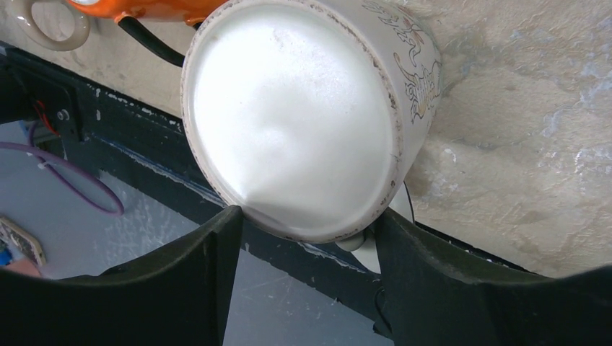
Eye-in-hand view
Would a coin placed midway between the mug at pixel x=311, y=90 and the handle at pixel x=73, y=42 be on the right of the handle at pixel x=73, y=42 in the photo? Yes
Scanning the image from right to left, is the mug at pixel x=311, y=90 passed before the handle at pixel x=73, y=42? Yes
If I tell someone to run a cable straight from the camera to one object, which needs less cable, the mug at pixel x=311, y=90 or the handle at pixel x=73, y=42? The mug
